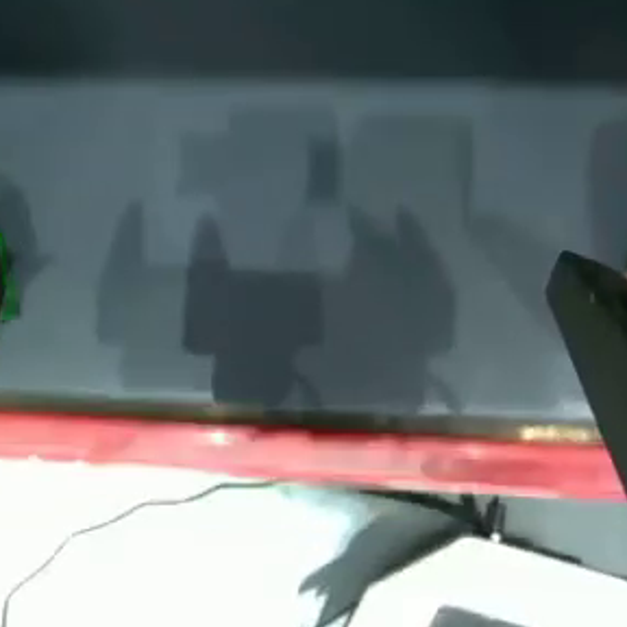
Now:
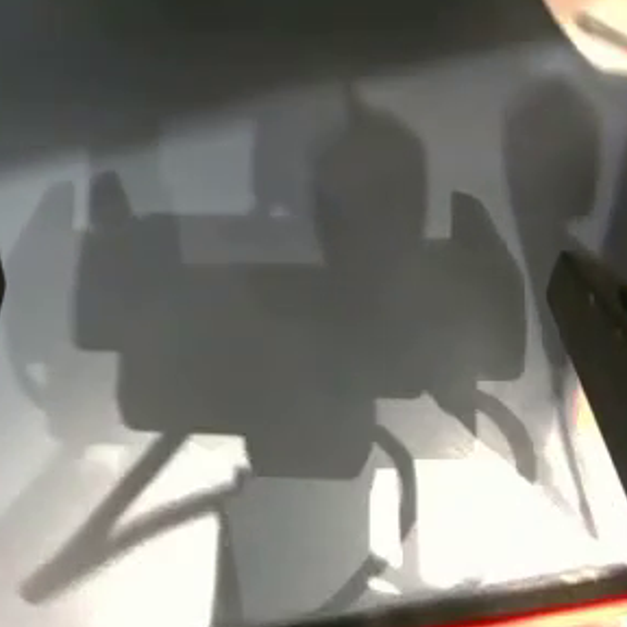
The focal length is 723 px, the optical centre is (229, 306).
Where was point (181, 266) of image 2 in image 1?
[403, 161]
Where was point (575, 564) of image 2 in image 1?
hidden
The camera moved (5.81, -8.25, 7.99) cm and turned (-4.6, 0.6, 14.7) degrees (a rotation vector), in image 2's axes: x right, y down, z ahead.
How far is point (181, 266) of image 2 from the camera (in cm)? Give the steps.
Same point in image 1: (403, 161)
Lens distortion: small
Corrected for the turn = (403, 161) rotated by (4.6, -0.6, -14.7) degrees = (348, 61)
Shift in y = 61 - 266 = -205 px
Pixels from centre = 61 - 306 = -245 px
Depth = (focal length · move down - pixels from centre · move ahead) / shift = (723 · (-8.25) - (-245) · 7.99) / (-205) = (-5964.75 - (-1957.55)) / (-205) = -4007.2 / (-205) = 19.5 cm
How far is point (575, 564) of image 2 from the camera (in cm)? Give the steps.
Same point in image 1: hidden, so can't triangulate
Estimated depth ≈ 18.4 cm
